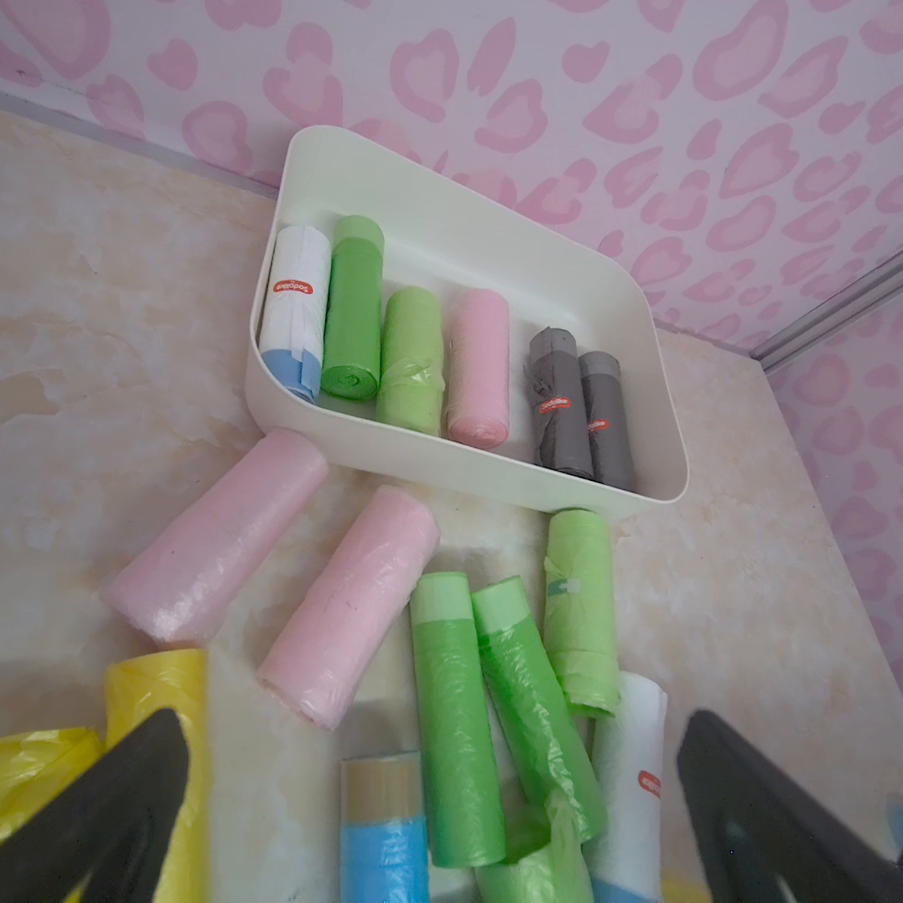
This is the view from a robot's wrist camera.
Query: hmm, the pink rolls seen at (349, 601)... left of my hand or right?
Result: left
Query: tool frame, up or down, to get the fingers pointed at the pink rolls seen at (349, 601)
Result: down
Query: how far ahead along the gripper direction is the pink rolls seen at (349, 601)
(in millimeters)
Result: 155
